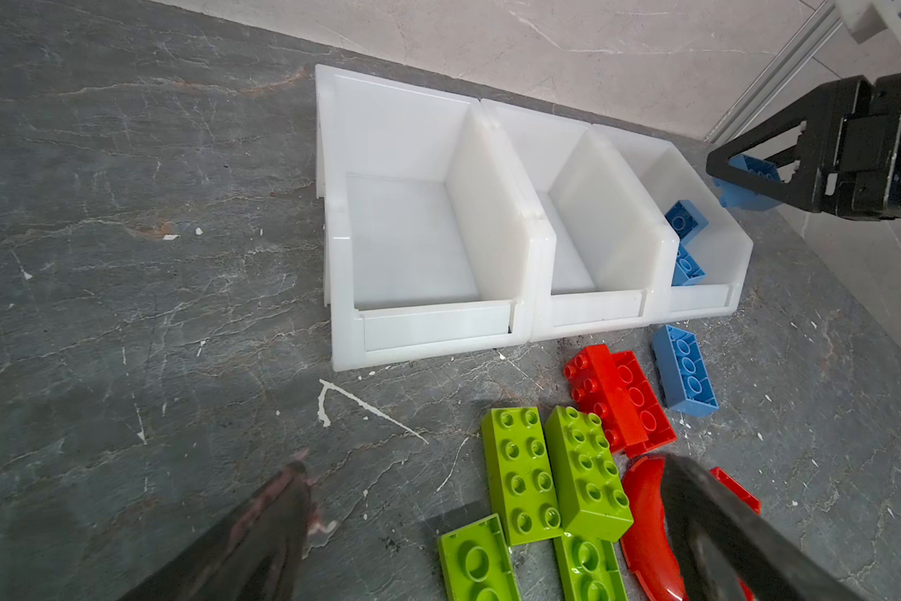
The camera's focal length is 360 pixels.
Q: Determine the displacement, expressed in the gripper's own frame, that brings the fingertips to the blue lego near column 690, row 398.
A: Using the gripper's own axes, the move from the fingertips to the blue lego near column 690, row 398 is 158 millimetres to the right, 113 millimetres down and 150 millimetres forward.
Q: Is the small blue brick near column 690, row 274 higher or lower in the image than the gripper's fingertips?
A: The small blue brick near column 690, row 274 is higher in the image.
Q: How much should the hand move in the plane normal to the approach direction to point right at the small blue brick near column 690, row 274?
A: Shift 189 millimetres to the right and 57 millimetres down.
